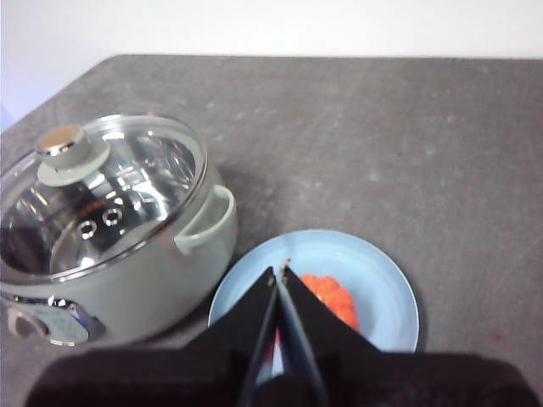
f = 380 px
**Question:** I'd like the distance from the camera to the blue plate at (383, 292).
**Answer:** 38.7 cm

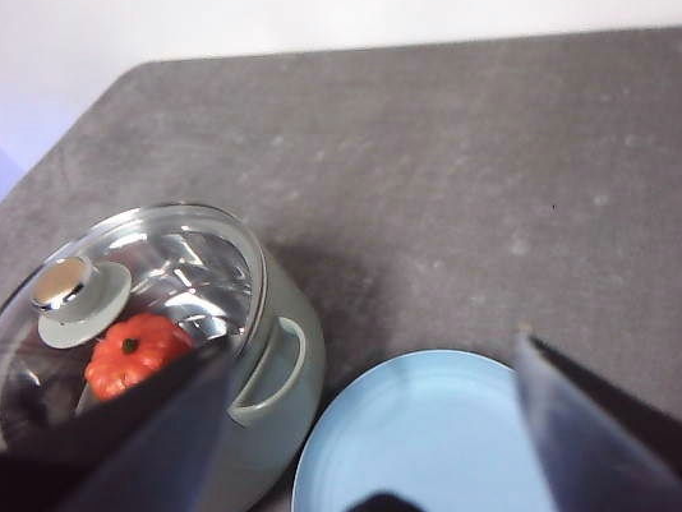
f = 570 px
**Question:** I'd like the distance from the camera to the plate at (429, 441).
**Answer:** 43.4 cm

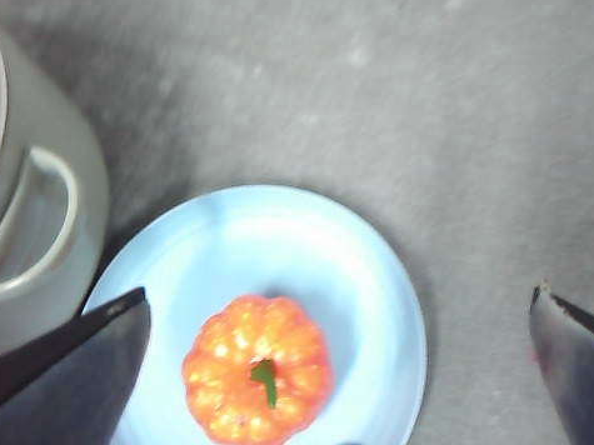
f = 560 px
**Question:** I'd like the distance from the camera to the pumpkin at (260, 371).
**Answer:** 28.5 cm

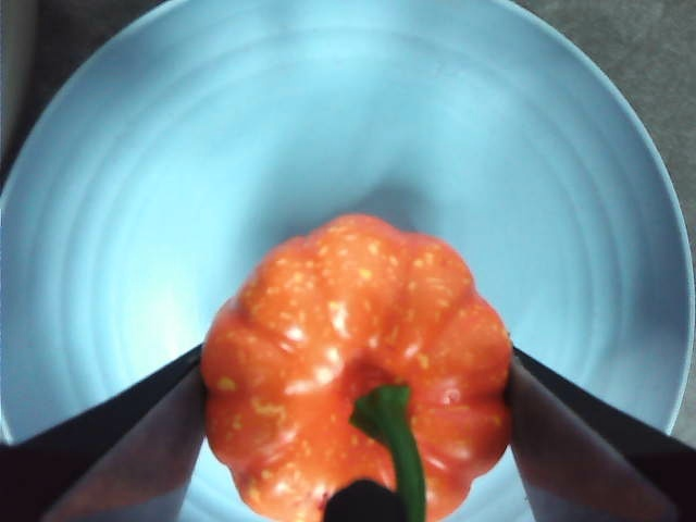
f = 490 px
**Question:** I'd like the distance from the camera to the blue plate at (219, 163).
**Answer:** 15.5 cm

